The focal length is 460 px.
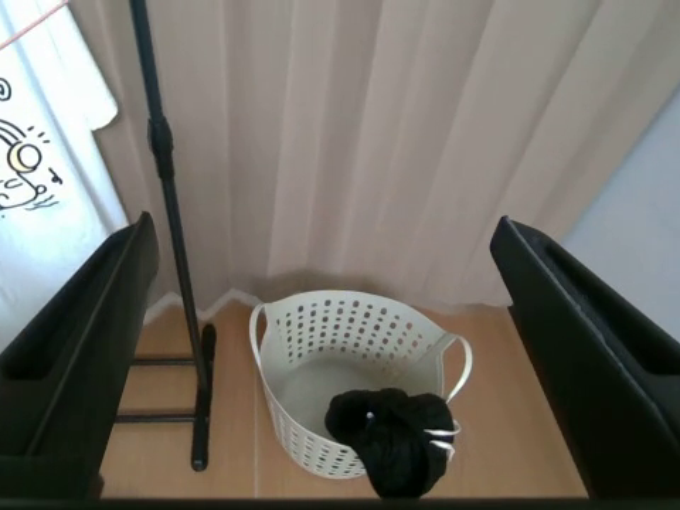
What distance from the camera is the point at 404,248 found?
1.291 metres

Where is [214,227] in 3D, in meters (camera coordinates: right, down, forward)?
(-0.315, -0.071, 1.139)

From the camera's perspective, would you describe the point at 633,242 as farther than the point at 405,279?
No

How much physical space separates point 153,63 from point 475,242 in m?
0.987

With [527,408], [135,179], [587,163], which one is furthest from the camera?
[527,408]

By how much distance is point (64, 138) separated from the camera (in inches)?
28.22

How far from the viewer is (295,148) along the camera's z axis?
38.27 inches

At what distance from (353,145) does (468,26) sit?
302 millimetres

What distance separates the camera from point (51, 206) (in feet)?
2.402

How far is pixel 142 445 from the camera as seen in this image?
3.598 ft

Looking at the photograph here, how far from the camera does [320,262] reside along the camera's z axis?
1.290 m

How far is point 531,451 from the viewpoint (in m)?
1.263

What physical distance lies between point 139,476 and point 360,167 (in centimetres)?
88.6

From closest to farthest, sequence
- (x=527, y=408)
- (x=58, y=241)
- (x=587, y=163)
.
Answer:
(x=58, y=241), (x=587, y=163), (x=527, y=408)

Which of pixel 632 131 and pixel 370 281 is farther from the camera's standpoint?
pixel 370 281

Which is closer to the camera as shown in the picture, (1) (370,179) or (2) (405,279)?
(1) (370,179)

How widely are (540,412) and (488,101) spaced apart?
2.914 ft

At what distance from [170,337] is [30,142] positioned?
2.555 ft

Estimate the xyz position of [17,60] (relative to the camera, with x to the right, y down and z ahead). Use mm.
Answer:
(-448, -272, 596)

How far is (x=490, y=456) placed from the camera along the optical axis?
4.045 feet

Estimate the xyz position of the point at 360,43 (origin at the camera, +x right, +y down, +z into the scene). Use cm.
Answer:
(3.6, -37.6, 82.3)

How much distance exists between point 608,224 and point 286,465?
0.972 m

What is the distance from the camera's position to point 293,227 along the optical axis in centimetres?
116.2
